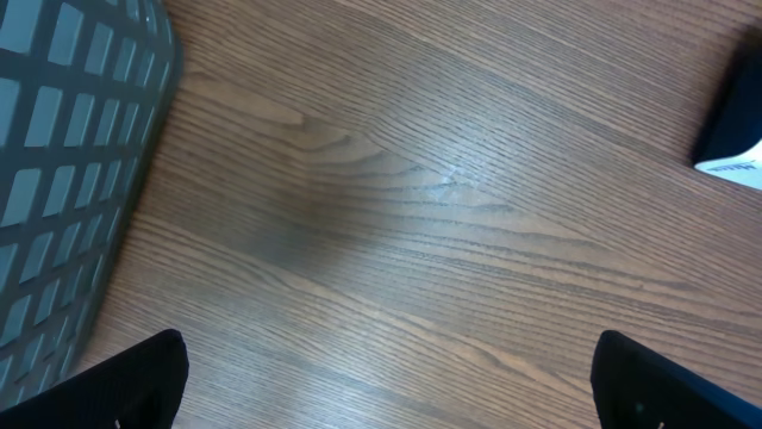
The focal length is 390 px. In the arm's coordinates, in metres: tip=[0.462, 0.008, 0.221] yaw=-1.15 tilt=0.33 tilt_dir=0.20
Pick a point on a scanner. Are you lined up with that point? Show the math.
Scanner: at (730, 135)
Going straight down, the gripper lands at: (361, 219)
Error right in the image ≈ 0.281 m
Error up in the image ≈ 0.069 m
Image right, in the arm's axes = (cos(yaw), sin(yaw)) = (cos(-1.15), sin(-1.15)) = (0.408, -0.913)
Image up, in the arm's axes = (-sin(yaw), cos(yaw)) = (0.913, 0.408)
Move = error right * image right + error up * image up = 0.281 * (0.408, -0.913) + 0.069 * (0.913, 0.408) = (0.178, -0.228) m
Goal = tip + move = (0.462, 0.008) + (0.178, -0.228) = (0.640, -0.220) m
Length of the move = sqrt(0.178^2 + (-0.228)^2) = 0.289 m
Lined up (within 0.02 m)? 0.289 >= 0.02, so no
